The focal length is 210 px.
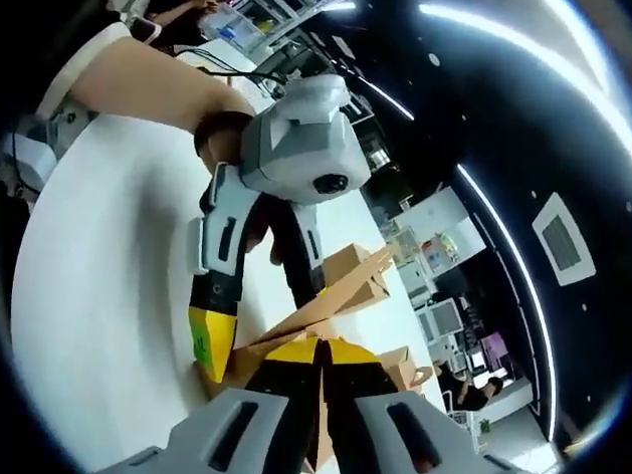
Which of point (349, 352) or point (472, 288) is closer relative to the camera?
point (349, 352)

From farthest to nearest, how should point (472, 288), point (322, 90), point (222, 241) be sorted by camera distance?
point (472, 288)
point (222, 241)
point (322, 90)

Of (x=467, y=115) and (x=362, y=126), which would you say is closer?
(x=467, y=115)

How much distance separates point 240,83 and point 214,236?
702mm

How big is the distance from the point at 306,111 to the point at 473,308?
5330 millimetres

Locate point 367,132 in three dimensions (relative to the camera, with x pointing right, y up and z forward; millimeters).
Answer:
(1296, 2698, 4851)

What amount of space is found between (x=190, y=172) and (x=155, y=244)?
0.119m

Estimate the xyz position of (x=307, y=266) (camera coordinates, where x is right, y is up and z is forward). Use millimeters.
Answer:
(-7, -25, 180)

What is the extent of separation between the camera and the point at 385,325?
0.507m

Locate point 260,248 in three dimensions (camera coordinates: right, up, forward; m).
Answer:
(-0.075, -0.016, 0.281)

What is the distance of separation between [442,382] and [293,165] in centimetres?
256.1

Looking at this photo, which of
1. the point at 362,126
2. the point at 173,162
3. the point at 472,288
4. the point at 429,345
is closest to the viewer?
the point at 173,162

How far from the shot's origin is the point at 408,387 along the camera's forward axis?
227 millimetres

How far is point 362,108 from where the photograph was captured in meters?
0.541

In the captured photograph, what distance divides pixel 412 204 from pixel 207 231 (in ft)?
17.663

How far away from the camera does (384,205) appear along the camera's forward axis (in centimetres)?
505.8

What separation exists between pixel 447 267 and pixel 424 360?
3.259 m

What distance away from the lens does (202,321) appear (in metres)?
0.103

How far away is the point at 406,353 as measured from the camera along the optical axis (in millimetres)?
286

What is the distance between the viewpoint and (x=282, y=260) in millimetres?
191

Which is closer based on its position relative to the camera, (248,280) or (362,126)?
(248,280)

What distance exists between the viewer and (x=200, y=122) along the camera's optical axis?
0.135m

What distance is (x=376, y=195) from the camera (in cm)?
510.0
